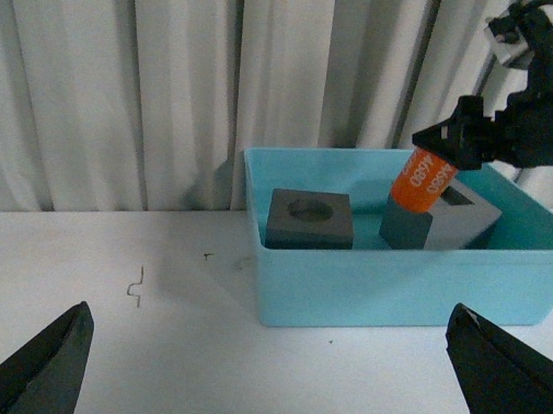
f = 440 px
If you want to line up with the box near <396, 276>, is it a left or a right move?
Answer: Right
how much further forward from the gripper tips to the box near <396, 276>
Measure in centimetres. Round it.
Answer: Roughly 24 centimetres
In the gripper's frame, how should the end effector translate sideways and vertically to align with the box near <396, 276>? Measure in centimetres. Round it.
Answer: Right: 15 centimetres, down: 18 centimetres
